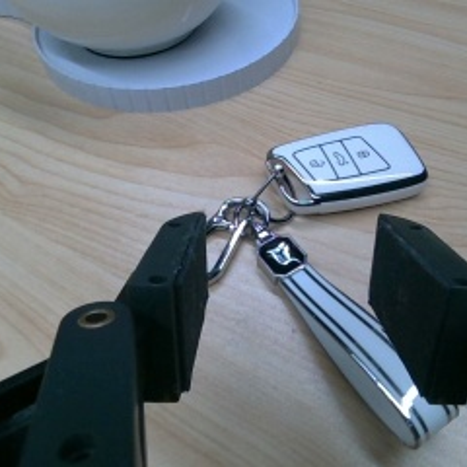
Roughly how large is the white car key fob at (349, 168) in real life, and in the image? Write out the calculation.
Actual size ≈ 6.4 cm
Endpoints: (276, 184), (417, 155)
Apparent size = √((417 − 276)² + (184 − 155)²) = 144 px
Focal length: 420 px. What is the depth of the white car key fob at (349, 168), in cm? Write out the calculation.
Depth = focal length × actual size / apparent size = 420 × 6.4 / 144 = 18.7 cm
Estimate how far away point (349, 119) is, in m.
0.226
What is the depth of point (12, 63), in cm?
26.6
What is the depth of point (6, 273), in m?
0.178
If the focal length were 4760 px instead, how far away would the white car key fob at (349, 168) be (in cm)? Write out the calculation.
Depth = focal length × actual size / apparent size = 4760 × 6.4 / 144 = 211.6 cm
